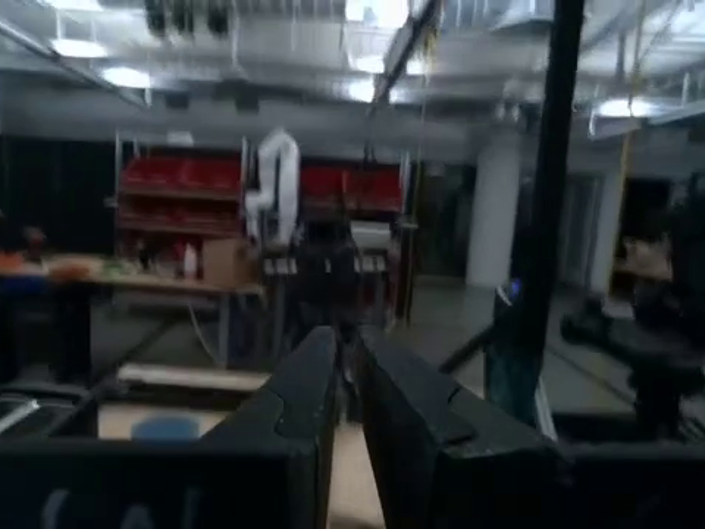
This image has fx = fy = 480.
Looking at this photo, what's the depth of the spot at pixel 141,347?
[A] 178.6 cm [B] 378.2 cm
B

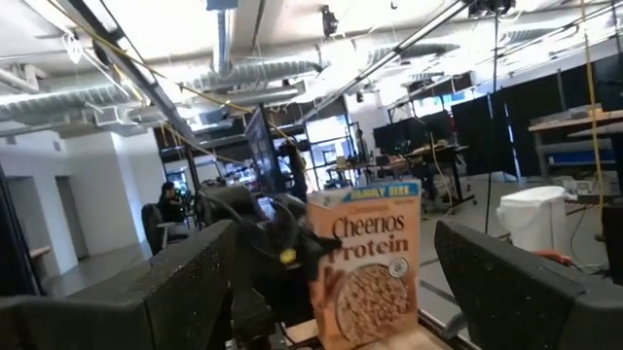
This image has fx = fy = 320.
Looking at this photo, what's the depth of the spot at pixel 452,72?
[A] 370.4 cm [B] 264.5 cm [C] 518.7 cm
C

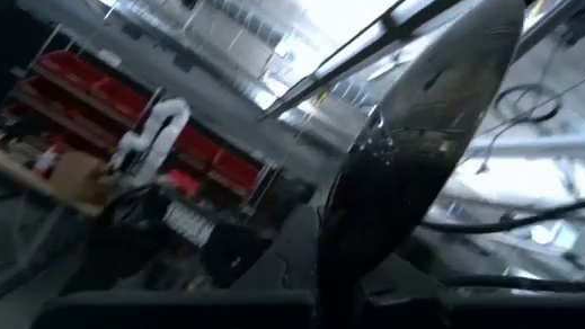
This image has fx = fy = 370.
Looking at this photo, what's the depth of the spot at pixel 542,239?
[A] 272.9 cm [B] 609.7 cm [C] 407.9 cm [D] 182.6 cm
C

